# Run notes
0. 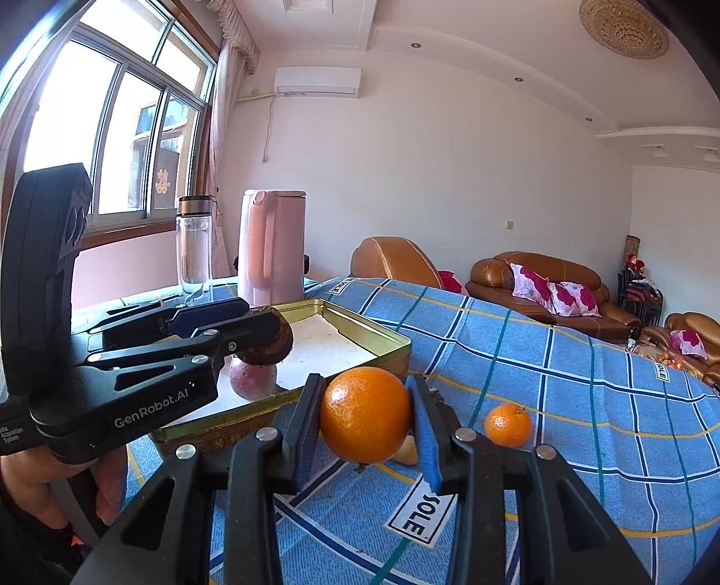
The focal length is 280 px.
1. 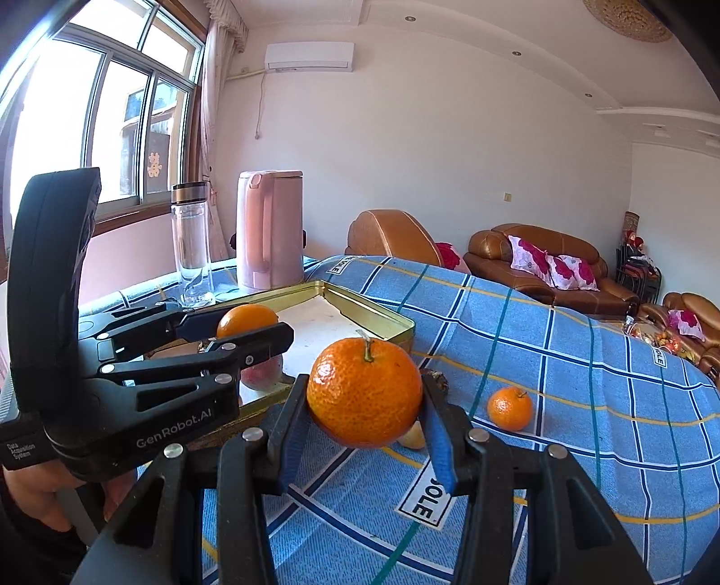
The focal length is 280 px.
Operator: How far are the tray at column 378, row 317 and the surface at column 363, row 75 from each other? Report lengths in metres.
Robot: 2.62
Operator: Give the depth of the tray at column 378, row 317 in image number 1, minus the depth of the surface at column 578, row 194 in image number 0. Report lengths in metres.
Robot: -2.08
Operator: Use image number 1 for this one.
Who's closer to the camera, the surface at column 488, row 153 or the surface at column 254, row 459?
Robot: surface at column 254, row 459
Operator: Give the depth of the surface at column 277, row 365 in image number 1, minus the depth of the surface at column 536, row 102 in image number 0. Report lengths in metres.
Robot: -1.83
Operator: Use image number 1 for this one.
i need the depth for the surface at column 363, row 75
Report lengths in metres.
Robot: 1.86
